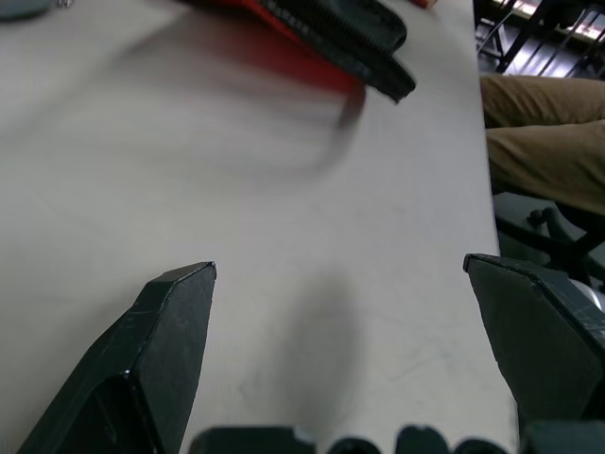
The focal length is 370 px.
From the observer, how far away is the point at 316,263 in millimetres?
147

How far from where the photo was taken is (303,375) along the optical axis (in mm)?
120

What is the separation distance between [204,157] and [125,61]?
7.8 cm

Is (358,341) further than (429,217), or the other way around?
(429,217)

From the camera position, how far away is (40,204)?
0.423 ft

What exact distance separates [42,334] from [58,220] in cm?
4.1

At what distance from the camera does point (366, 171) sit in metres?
0.19

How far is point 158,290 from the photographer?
0.249 ft

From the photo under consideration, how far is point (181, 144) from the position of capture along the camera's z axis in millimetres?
165

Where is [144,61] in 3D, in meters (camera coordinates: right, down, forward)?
(-0.083, -0.090, 0.194)

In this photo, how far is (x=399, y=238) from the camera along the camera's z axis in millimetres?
168

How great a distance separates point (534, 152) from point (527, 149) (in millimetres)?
14

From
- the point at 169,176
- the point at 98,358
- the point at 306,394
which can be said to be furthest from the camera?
the point at 169,176

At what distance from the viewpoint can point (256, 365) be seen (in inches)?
4.59

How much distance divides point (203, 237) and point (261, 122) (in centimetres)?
7.9

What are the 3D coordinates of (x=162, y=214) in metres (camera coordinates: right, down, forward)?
(-0.053, -0.006, 0.140)

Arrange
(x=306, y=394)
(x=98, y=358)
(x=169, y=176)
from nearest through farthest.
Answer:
1. (x=98, y=358)
2. (x=306, y=394)
3. (x=169, y=176)

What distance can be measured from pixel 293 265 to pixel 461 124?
0.574ft

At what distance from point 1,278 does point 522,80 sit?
982 millimetres

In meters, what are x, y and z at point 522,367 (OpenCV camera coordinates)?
(0.046, 0.028, 0.077)

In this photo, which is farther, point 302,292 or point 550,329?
point 302,292

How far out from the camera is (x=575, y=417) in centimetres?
6.3
